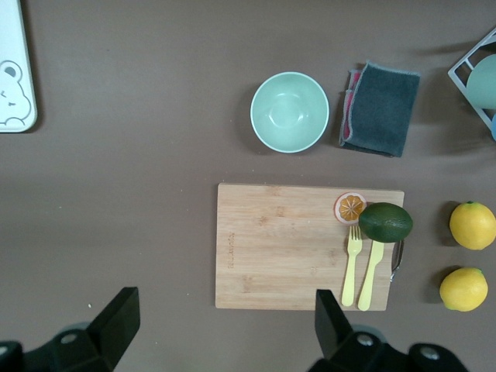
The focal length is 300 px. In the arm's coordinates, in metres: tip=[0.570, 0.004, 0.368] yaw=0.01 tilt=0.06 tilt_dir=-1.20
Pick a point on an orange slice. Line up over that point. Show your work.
Orange slice: pixel (350, 208)
Spot straight below the gripper: (236, 185)
Offset right in the picture ≈ 0.199 m
Offset up in the picture ≈ -0.044 m
Picture right, in the arm's axes = (cos(yaw), sin(yaw)) = (cos(0.01), sin(0.01)) = (1.000, 0.010)
Picture up, in the arm's axes = (-sin(yaw), cos(yaw)) = (-0.010, 1.000)
Move = offset right · picture right + offset up · picture up = 0.199 · (1.000, 0.010) + (-0.044) · (-0.010, 1.000) = (0.199, -0.042) m
Goal = tip + move = (0.570, 0.004) + (0.199, -0.042) = (0.769, -0.038) m
Distance to move = √(0.199² + (-0.042)²) = 0.203 m
Lined up to begin with (within 0.02 m)? 0.203 ≥ 0.02, so no
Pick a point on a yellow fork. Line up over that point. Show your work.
Yellow fork: pixel (352, 264)
Spot straight below the gripper: (236, 185)
Offset right in the picture ≈ 0.208 m
Offset up in the picture ≈ -0.150 m
Picture right, in the arm's axes = (cos(yaw), sin(yaw)) = (cos(0.01), sin(0.01)) = (1.000, 0.010)
Picture up, in the arm's axes = (-sin(yaw), cos(yaw)) = (-0.010, 1.000)
Move = offset right · picture right + offset up · picture up = 0.208 · (1.000, 0.010) + (-0.150) · (-0.010, 1.000) = (0.209, -0.148) m
Goal = tip + move = (0.570, 0.004) + (0.209, -0.148) = (0.779, -0.144) m
Distance to move = √(0.209² + (-0.148)²) = 0.256 m
Lined up to begin with (within 0.02 m)? 0.256 ≥ 0.02, so no
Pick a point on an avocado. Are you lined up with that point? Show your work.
Avocado: pixel (386, 222)
Spot straight below the gripper: (236, 185)
Offset right in the picture ≈ 0.236 m
Offset up in the picture ≈ -0.053 m
Picture right, in the arm's axes = (cos(yaw), sin(yaw)) = (cos(0.01), sin(0.01)) = (1.000, 0.010)
Picture up, in the arm's axes = (-sin(yaw), cos(yaw)) = (-0.010, 1.000)
Move = offset right · picture right + offset up · picture up = 0.236 · (1.000, 0.010) + (-0.053) · (-0.010, 1.000) = (0.237, -0.051) m
Goal = tip + move = (0.570, 0.004) + (0.237, -0.051) = (0.807, -0.047) m
Distance to move = √(0.237² + (-0.051)²) = 0.242 m
Lined up (within 0.02 m)? 0.242 ≥ 0.02, so no
